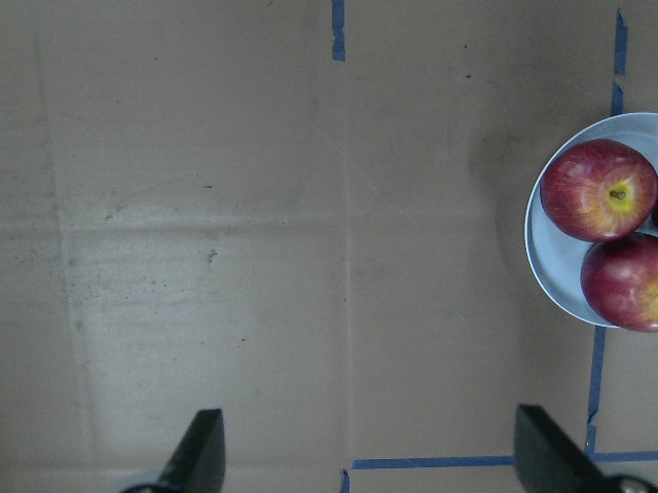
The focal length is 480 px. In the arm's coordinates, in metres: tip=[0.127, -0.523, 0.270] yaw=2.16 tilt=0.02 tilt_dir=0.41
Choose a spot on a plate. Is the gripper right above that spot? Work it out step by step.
Plate: at (556, 254)
Spot straight below the gripper: (346, 279)
Offset right in the picture ≈ 0.183 m
Offset up in the picture ≈ 0.021 m
Picture right, in the arm's axes = (cos(yaw), sin(yaw)) = (cos(2.16), sin(2.16)) = (-0.556, 0.831)
Picture up, in the arm's axes = (-sin(yaw), cos(yaw)) = (-0.831, -0.556)
Move = offset right × picture right + offset up × picture up = 0.183 × (-0.556, 0.831) + 0.021 × (-0.831, -0.556) = (-0.119, 0.140) m
Goal = tip + move = (0.127, -0.523) + (-0.119, 0.140) = (0.008, -0.383) m
Distance to move = √((-0.119)² + 0.140²) = 0.184 m
Lined up (within 0.02 m)? 0.184 ≥ 0.02, so no
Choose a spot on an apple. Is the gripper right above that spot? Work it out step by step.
Apple: at (599, 187)
Spot straight below the gripper: (346, 279)
Offset right in the picture ≈ 0.182 m
Offset up in the picture ≈ 0.078 m
Picture right, in the arm's axes = (cos(yaw), sin(yaw)) = (cos(2.16), sin(2.16)) = (-0.556, 0.831)
Picture up, in the arm's axes = (-sin(yaw), cos(yaw)) = (-0.831, -0.556)
Move = offset right × picture right + offset up × picture up = 0.182 × (-0.556, 0.831) + 0.078 × (-0.831, -0.556) = (-0.166, 0.108) m
Goal = tip + move = (0.127, -0.523) + (-0.166, 0.108) = (-0.039, -0.415) m
Distance to move = √((-0.166)² + 0.108²) = 0.198 m
Lined up (within 0.02 m)? 0.198 ≥ 0.02, so no
